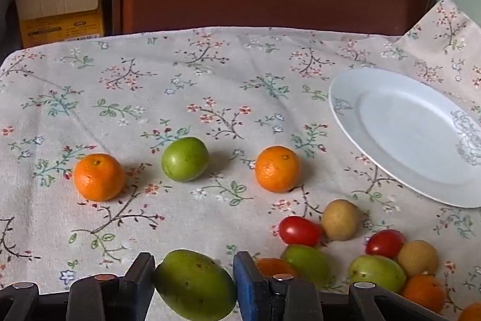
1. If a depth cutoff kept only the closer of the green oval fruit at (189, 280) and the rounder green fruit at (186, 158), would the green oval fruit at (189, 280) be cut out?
No
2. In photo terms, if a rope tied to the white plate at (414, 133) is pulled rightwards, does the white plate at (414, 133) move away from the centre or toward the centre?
Away from the centre
